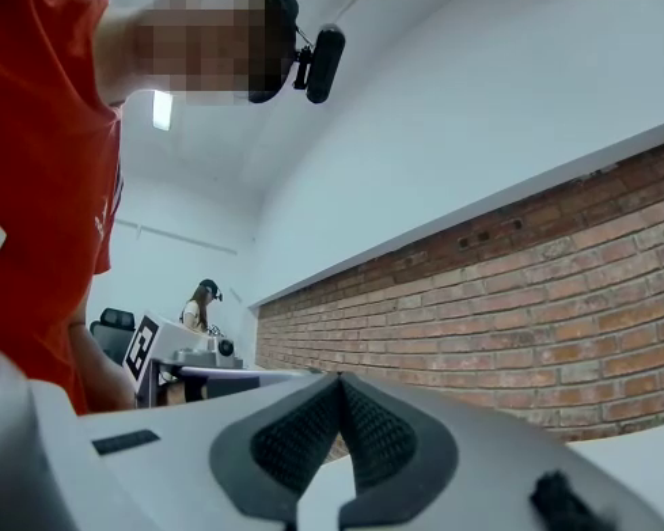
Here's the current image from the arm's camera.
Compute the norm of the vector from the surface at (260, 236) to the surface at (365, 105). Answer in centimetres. Roughly 189.4 centimetres in a straight line.
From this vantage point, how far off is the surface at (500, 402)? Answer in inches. It's roughly 16.6 inches from the lens.
